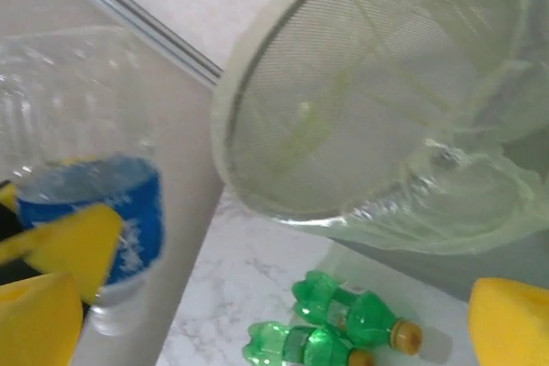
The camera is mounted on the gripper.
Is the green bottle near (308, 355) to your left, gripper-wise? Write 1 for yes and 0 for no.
0
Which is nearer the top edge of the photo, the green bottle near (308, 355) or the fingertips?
the fingertips
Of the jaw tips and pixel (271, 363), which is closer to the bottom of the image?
pixel (271, 363)
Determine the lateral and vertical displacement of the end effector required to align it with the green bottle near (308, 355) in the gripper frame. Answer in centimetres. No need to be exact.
right 4 cm, then down 35 cm
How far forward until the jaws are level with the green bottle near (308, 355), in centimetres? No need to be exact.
roughly 26 cm
